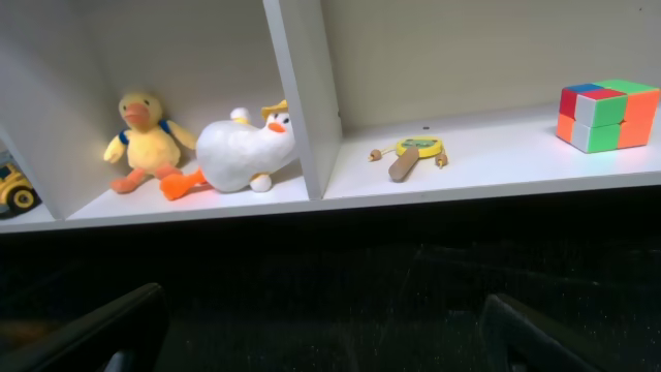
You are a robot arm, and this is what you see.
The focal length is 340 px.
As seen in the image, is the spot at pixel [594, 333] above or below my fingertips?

below

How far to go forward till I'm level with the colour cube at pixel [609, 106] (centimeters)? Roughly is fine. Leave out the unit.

21

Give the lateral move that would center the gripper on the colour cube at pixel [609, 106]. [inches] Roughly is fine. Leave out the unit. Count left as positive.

-9

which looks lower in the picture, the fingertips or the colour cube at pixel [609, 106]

the fingertips

